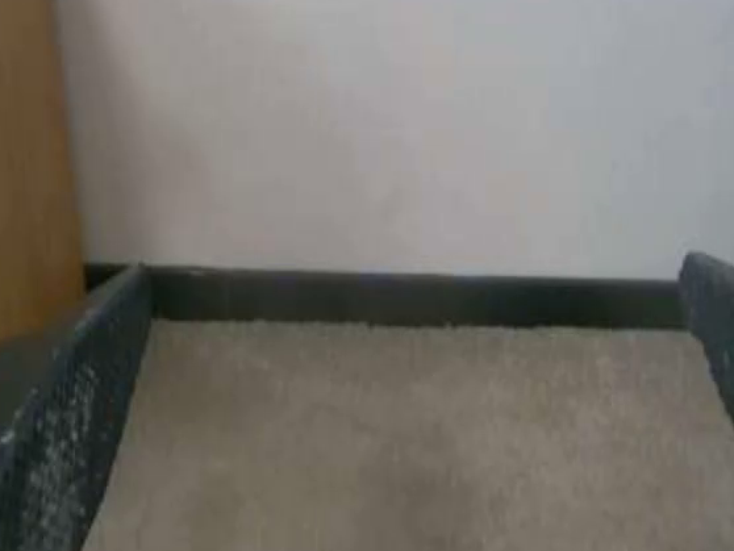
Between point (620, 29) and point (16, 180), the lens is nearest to point (16, 180).
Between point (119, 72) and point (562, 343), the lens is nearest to point (119, 72).
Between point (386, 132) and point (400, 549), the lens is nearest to point (400, 549).
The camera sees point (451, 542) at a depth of 21.8 inches.
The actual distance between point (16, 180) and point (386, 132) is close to 14.1 inches.
